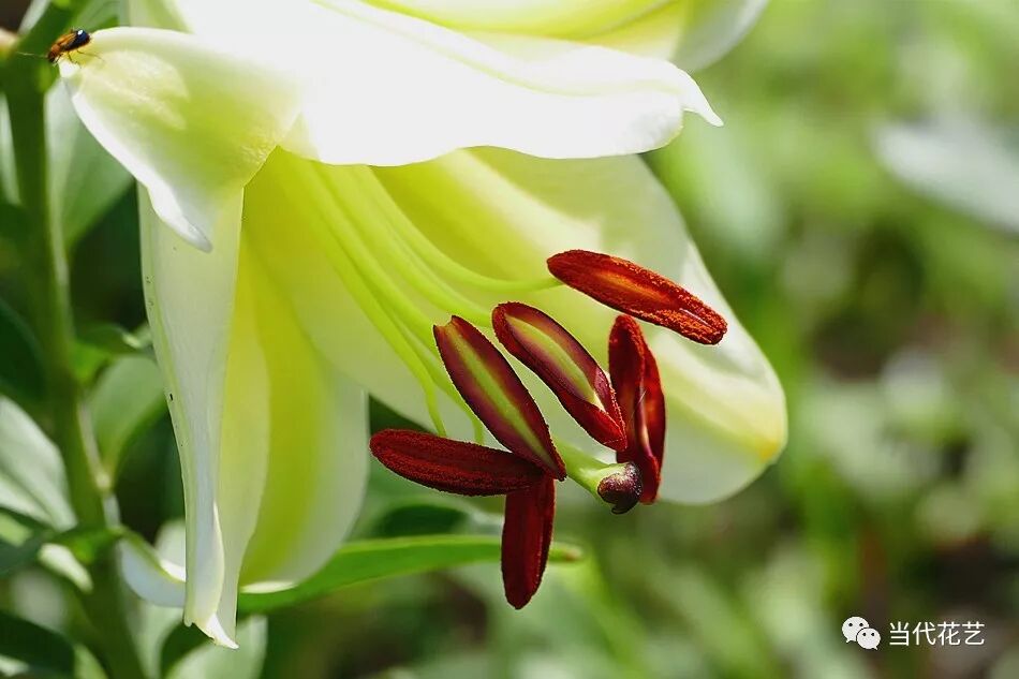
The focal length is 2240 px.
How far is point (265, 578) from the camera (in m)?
0.311
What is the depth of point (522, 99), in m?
0.281
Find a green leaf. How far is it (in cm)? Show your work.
Pixel: (389, 564)
Opposite edges: (241, 593), (576, 548)
Apparent span = √((576 − 241)² + (593 − 548)²) = 338 px
Real span ≈ 4.9 cm
Distance = focal length × real span ÷ apparent span = 2240 × 4.9 ÷ 338 = 32.5 cm
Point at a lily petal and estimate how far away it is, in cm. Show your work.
Pixel: (248, 425)
Opposite edges: (219, 225), (280, 586)
Apparent span = √((280 − 219)² + (586 − 225)²) = 366 px
Real span ≈ 5.0 cm
Distance = focal length × real span ÷ apparent span = 2240 × 5.0 ÷ 366 = 30.6 cm
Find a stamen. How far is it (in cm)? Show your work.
Pixel: (453, 463)
Opposite edges: (369, 446), (538, 481)
Apparent span = √((538 − 369)² + (481 − 446)²) = 173 px
Real span ≈ 2.3 cm
Distance = focal length × real span ÷ apparent span = 2240 × 2.3 ÷ 173 = 29.8 cm
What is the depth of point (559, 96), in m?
0.285
